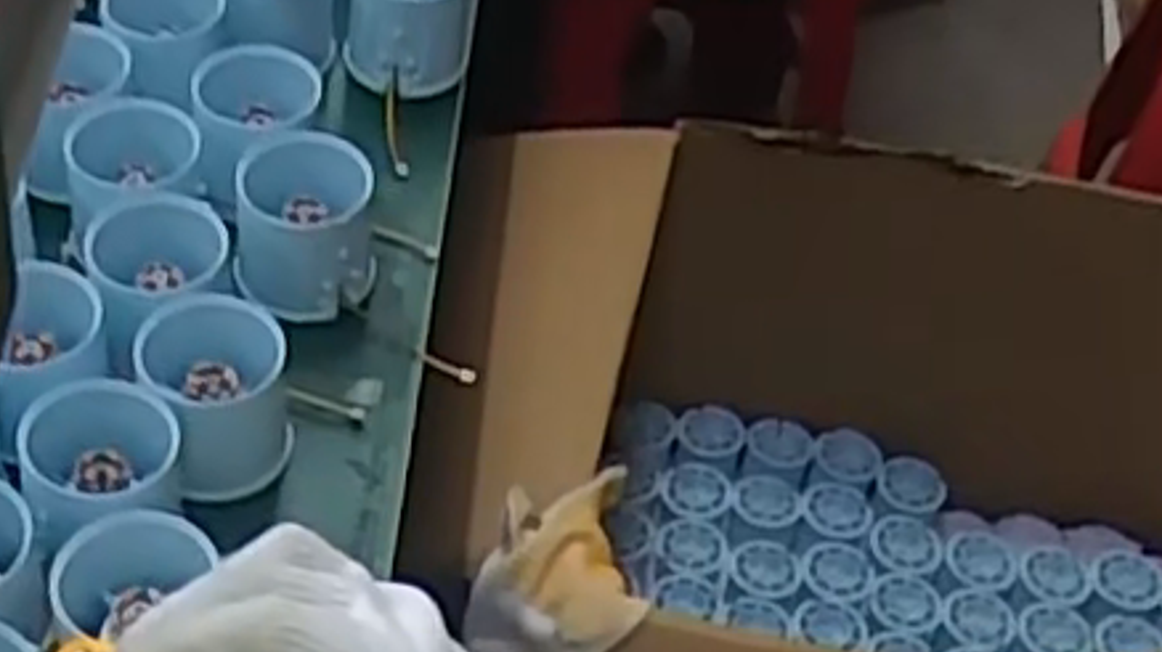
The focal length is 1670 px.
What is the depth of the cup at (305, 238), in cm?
64.6
